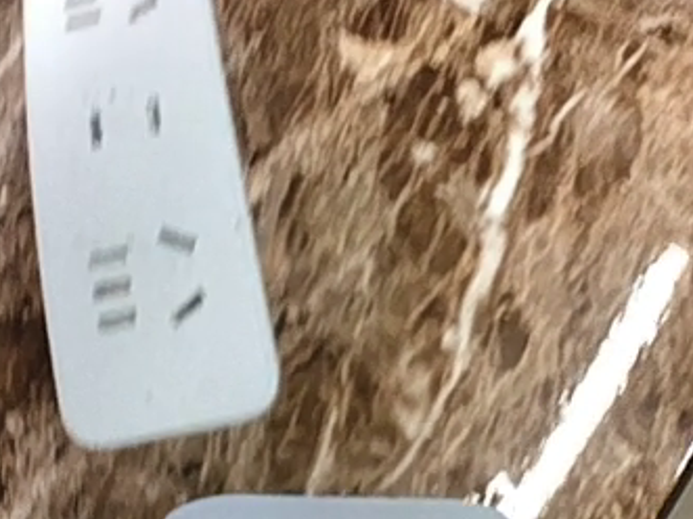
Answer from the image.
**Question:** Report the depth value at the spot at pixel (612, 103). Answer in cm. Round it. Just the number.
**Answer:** 18

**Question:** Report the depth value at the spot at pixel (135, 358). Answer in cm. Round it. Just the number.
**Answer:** 13

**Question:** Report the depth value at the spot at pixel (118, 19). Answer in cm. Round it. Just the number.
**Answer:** 15

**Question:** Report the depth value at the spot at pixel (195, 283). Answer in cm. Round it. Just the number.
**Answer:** 14

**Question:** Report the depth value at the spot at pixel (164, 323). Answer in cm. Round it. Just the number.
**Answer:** 13

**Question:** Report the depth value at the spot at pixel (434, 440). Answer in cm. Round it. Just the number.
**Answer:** 16

